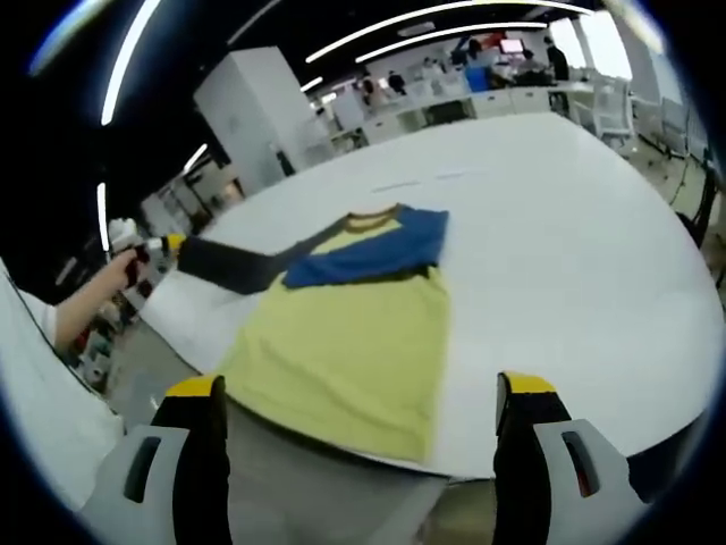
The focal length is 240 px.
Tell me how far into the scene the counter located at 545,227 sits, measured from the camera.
280 millimeters.

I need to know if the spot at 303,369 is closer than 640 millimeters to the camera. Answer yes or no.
Yes.

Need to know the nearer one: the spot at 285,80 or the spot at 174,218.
The spot at 285,80.

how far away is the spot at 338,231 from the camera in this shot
532 millimeters.

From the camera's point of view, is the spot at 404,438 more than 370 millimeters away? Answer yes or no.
No.

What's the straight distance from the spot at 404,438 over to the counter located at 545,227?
339 millimeters.

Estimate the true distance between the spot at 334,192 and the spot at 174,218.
5817 millimeters.

